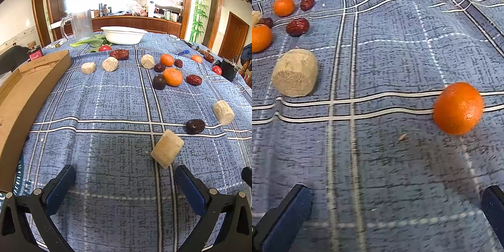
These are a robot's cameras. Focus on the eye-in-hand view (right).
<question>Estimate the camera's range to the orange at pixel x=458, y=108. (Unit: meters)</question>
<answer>0.112</answer>
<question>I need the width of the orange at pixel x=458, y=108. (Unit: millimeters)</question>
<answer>29</answer>
